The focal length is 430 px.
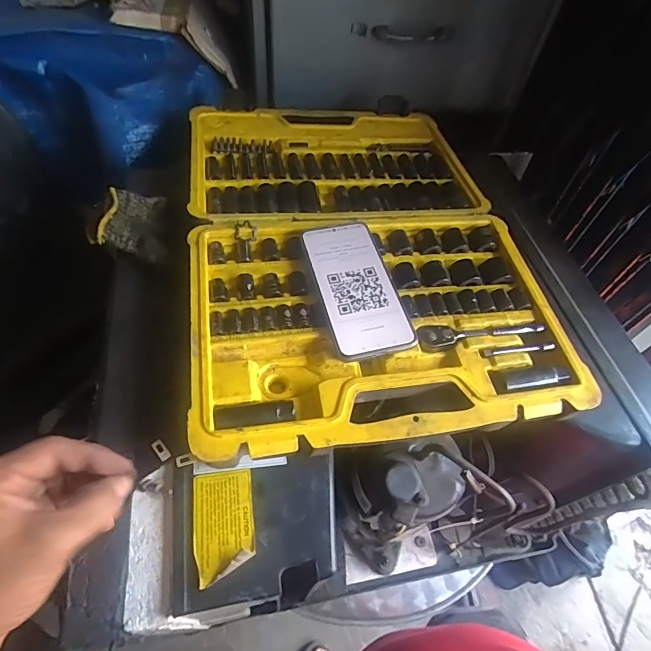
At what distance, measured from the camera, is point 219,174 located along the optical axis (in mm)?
528

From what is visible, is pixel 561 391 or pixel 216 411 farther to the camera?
pixel 561 391

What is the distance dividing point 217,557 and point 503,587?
1238 millimetres

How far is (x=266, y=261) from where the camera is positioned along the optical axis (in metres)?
0.447

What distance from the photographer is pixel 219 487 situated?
13.75 inches

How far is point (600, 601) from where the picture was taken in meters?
1.326

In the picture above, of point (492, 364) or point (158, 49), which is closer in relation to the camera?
point (492, 364)

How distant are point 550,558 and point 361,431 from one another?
1.120 m

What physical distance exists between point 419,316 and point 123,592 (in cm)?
33.1

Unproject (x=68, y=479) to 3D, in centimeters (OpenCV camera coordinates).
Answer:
(-18.3, 11.0, 30.5)

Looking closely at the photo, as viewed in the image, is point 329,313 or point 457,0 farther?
point 457,0

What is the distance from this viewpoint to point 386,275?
1.402 feet

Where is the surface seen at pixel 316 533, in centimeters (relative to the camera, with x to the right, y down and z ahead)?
(-0.7, 16.3, 33.6)

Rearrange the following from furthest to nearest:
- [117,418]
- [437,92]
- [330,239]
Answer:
[437,92], [330,239], [117,418]

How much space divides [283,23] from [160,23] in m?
0.184

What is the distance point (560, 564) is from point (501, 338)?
1.059 m

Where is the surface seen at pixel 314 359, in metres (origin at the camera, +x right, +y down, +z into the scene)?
(-0.010, 0.031, 0.388)

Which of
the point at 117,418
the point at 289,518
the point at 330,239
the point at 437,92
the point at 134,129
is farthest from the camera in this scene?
the point at 437,92

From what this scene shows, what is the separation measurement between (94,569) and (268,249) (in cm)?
31.2

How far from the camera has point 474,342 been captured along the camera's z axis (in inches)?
16.22

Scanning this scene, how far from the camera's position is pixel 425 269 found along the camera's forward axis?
0.468 metres

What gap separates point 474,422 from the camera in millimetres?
363

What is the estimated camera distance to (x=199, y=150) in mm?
545
